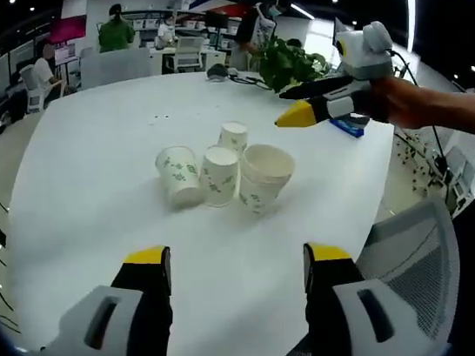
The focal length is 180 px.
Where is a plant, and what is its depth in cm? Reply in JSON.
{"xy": [285, 65], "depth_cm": 67.0}
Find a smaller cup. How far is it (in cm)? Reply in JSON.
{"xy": [233, 137], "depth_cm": 35.2}
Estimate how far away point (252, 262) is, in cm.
23.4
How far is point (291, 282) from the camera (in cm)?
21.2
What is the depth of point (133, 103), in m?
0.600
